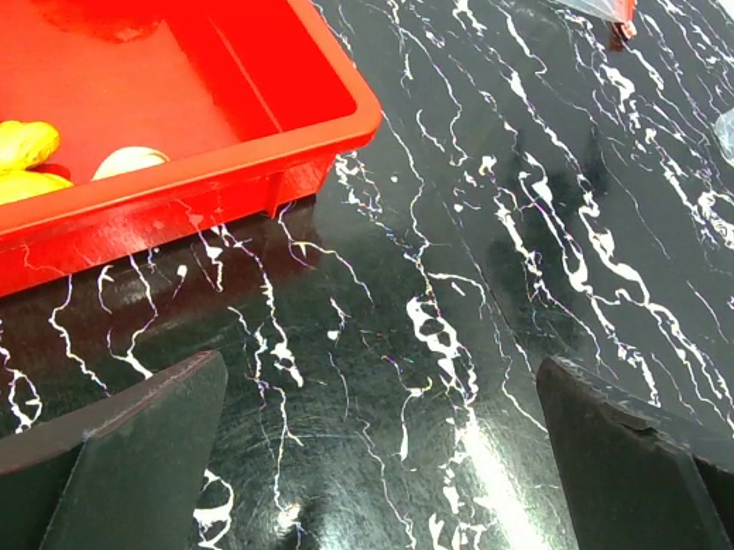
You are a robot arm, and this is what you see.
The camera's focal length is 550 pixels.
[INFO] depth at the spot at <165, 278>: 302 mm
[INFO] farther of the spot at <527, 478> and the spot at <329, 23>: the spot at <329, 23>
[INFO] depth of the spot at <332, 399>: 296 mm
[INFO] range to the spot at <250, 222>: 334 mm
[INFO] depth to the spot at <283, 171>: 290 mm
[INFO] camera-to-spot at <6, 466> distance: 72 mm
